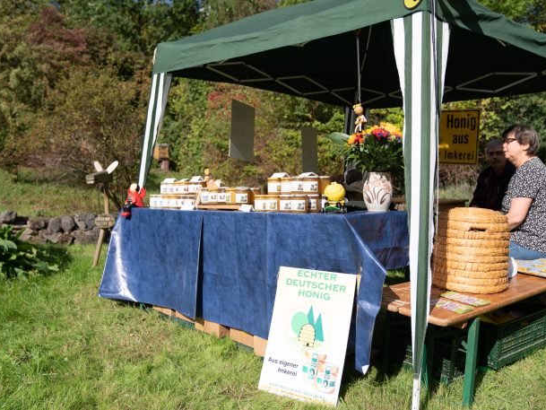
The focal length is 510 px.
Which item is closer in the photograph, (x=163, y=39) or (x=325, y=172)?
(x=325, y=172)

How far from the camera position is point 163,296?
12.5ft

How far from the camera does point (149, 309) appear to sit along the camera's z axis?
162 inches

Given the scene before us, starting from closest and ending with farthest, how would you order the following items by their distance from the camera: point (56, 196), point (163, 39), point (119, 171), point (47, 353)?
point (47, 353)
point (119, 171)
point (56, 196)
point (163, 39)

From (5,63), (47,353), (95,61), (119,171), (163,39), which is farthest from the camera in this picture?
(163,39)

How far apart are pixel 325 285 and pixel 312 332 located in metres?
0.25

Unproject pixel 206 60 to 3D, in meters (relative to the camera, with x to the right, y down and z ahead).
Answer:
(-0.47, -1.03, 3.68)

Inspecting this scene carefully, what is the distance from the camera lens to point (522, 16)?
10456 mm

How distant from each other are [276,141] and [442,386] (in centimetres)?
718

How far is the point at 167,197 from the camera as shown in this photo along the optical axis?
3.96 meters

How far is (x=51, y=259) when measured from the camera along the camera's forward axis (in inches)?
224

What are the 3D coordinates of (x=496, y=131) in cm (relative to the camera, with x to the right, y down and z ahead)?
(379, -125, 866)

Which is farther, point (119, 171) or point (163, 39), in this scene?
point (163, 39)

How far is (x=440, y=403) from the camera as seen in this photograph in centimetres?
264

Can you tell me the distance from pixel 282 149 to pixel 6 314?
20.0ft

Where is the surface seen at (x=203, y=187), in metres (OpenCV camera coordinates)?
(-0.52, -0.13, 3.85)

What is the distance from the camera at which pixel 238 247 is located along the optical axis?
320 cm

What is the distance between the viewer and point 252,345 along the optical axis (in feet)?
10.7

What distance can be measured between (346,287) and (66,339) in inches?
81.0

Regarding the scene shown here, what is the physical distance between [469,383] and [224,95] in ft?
29.9

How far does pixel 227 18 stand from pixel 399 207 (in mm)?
12284

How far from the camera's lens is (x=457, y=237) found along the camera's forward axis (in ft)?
9.13

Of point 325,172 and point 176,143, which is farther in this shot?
point 176,143
